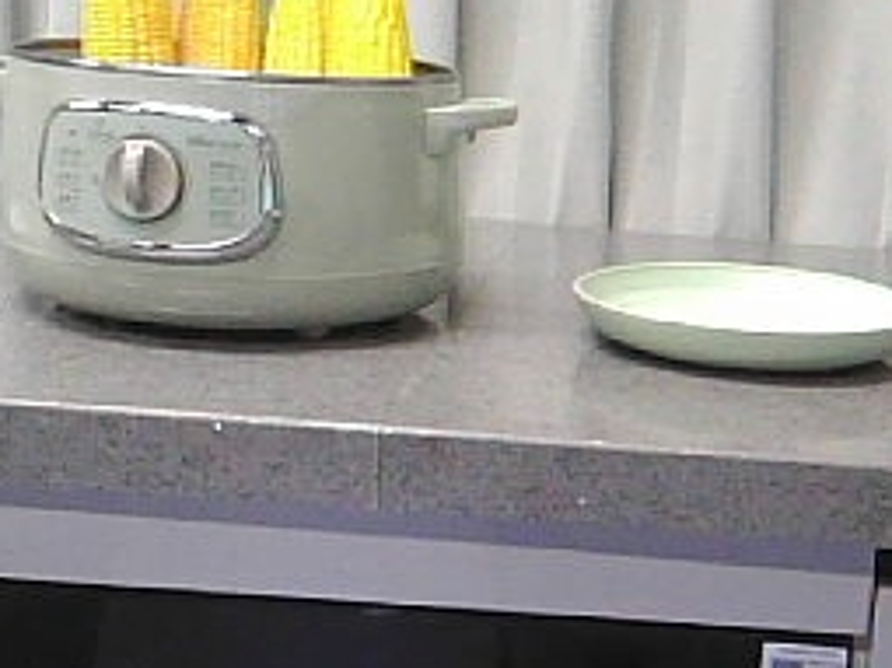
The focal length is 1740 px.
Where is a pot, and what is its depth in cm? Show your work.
Pixel: (187, 197)
Endpoints: (1, 174), (458, 205)
Apparent size = sqrt((458 - 1)**2 + (205 - 174)**2) = 458 px
Physical size ~ 23.5 cm
Depth = focal length * physical size / apparent size = 1740 * 23.5 / 458 = 89.3 cm
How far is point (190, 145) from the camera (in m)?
0.85
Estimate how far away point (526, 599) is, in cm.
81.5
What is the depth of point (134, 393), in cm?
80.1
